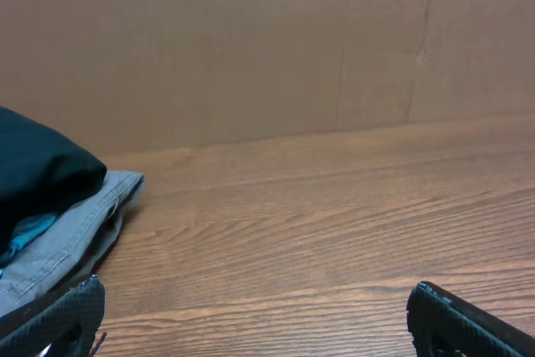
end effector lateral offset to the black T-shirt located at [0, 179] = 8.1 inches left
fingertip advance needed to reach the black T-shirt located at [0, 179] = 6.2 inches
